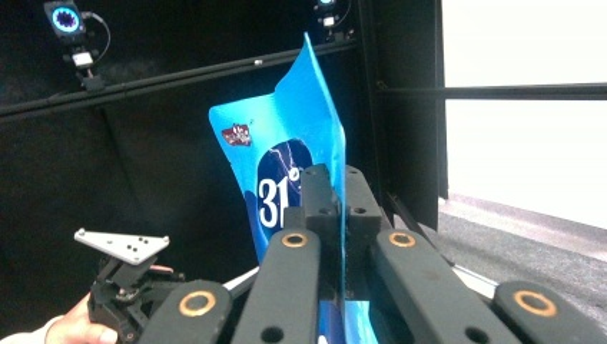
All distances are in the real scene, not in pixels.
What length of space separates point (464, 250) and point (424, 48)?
944mm

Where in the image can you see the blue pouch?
(287,165)

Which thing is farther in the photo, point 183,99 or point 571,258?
point 571,258

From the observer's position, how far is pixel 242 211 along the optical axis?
4.269 feet

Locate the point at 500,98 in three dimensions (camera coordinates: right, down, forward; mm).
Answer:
(627, -233, 982)

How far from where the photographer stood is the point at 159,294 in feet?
1.067

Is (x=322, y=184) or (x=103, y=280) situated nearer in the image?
(x=322, y=184)

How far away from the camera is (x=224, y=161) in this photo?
1209 millimetres

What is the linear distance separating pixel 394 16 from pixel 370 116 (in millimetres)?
416

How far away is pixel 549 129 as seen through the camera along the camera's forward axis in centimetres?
134.9

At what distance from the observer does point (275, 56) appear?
1.162m

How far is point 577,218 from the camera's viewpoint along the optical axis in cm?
139.8

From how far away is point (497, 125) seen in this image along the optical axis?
4.948 feet

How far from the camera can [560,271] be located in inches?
49.30

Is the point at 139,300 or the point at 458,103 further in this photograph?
the point at 458,103

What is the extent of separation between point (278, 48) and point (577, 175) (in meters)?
1.384

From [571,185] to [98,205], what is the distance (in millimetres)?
1899

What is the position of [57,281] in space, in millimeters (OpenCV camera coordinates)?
(-796, 357, 1003)
